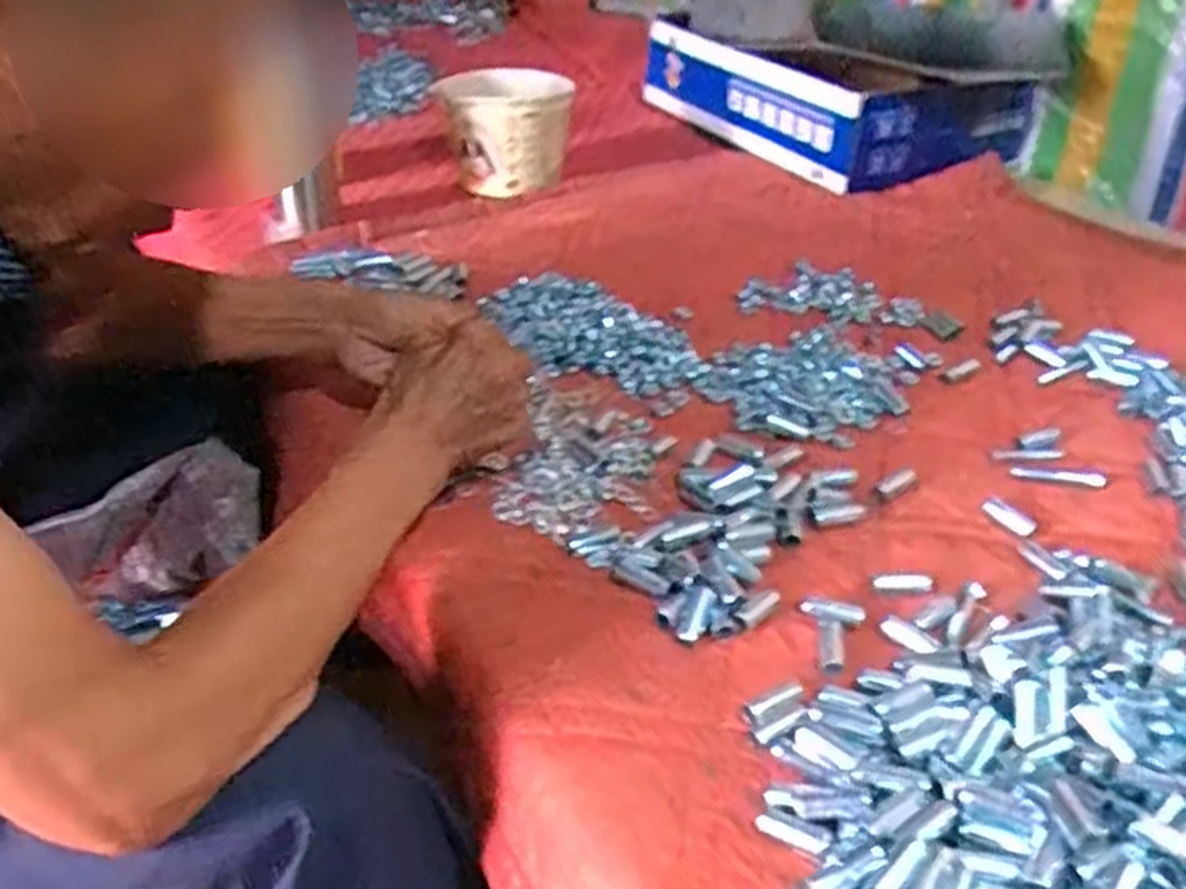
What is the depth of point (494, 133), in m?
1.107
